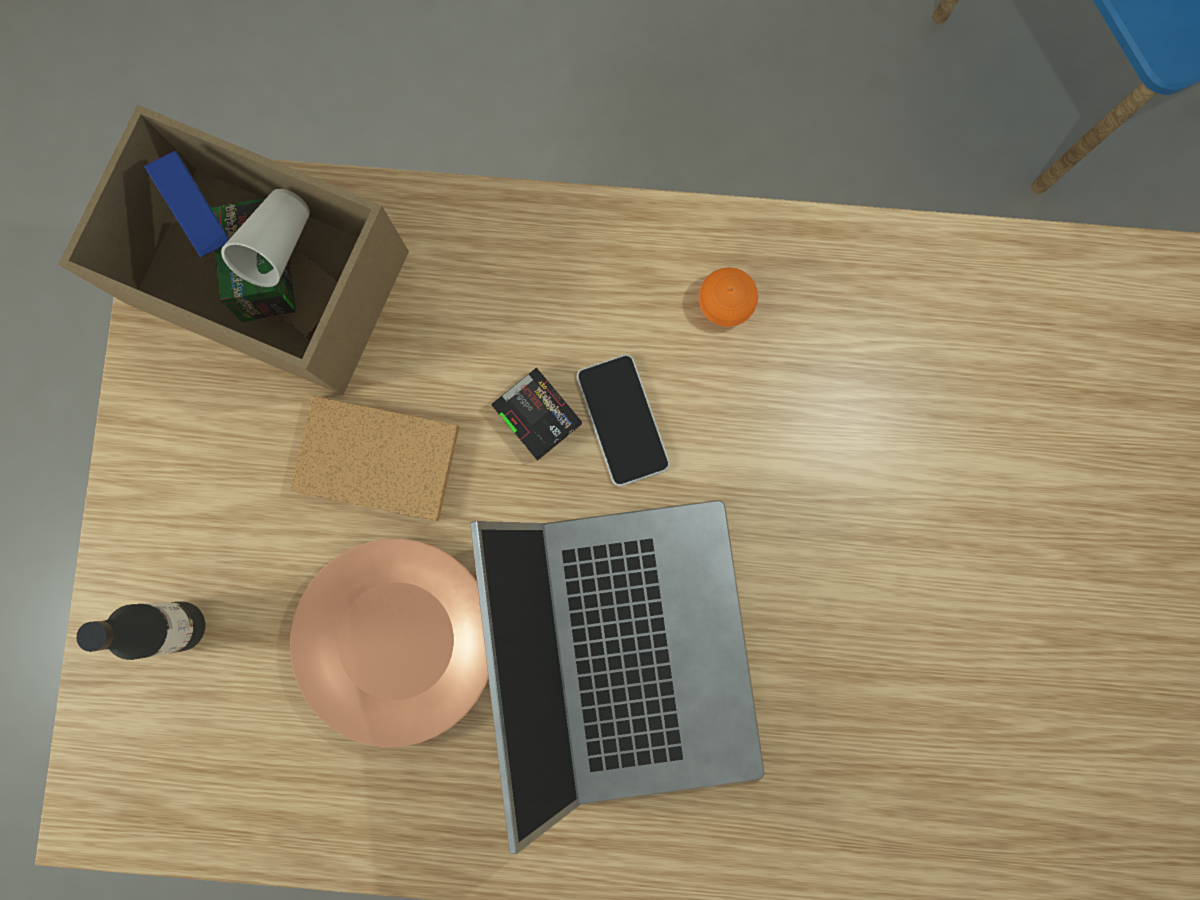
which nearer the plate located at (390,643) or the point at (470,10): The plate located at (390,643).
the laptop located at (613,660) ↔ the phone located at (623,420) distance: 0.29 m.
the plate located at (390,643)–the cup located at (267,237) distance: 0.49 m.
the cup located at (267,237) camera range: 1.20 m.
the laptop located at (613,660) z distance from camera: 1.29 m.
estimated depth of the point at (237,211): 1.26 m.
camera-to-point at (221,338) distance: 1.25 m.
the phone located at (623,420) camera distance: 1.33 m.
